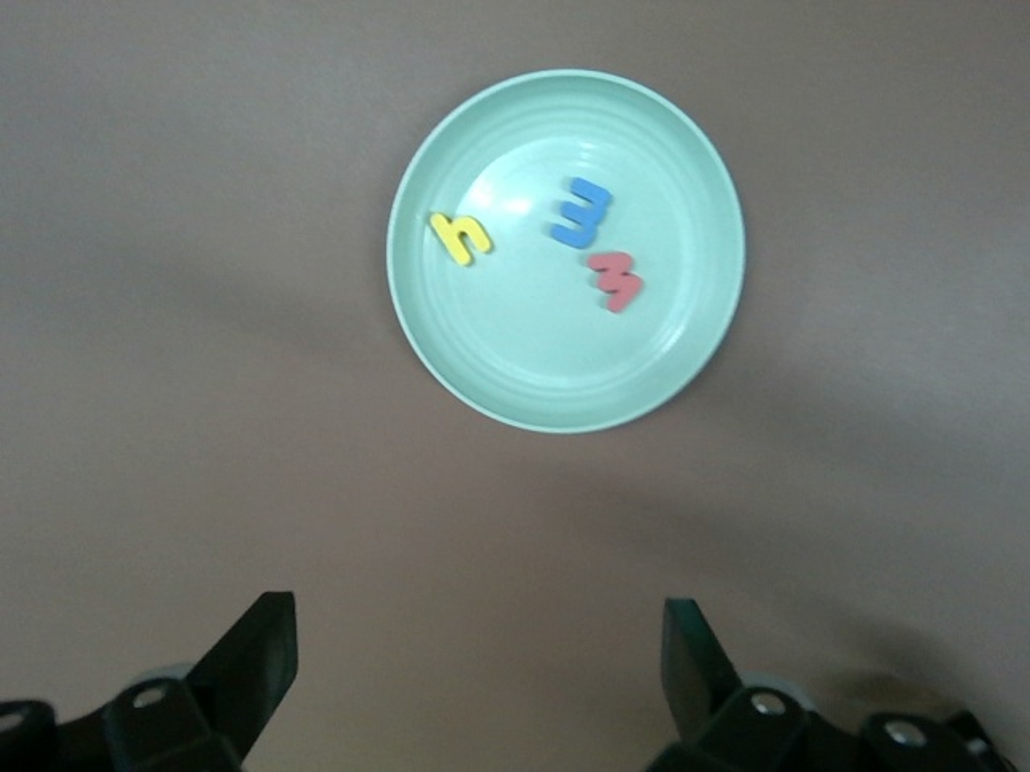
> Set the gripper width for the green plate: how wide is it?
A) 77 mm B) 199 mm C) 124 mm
B) 199 mm
